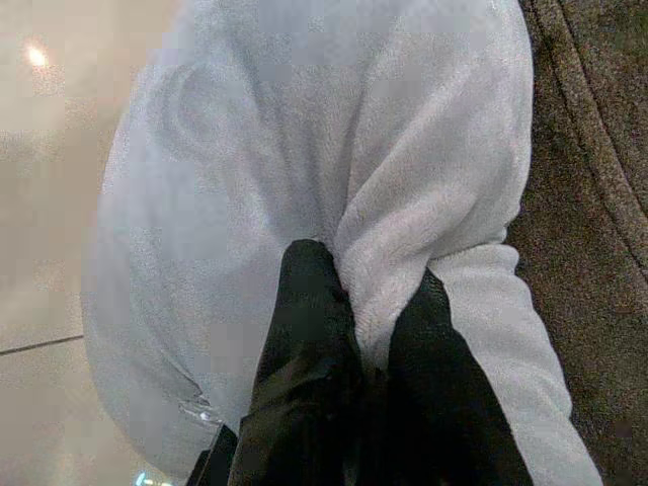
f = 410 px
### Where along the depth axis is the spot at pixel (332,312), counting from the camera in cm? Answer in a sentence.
That's 6.4 cm.

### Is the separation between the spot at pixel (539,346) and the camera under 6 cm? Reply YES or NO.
NO

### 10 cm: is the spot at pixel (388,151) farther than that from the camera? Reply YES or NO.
NO

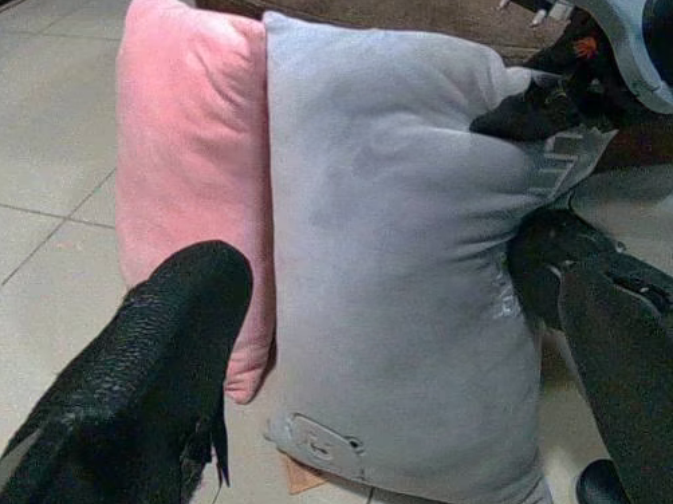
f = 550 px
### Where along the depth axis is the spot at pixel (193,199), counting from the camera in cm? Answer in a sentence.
That's 51.7 cm.

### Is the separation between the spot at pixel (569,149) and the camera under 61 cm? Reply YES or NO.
YES

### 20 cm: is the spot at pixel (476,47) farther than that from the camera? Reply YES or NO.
YES

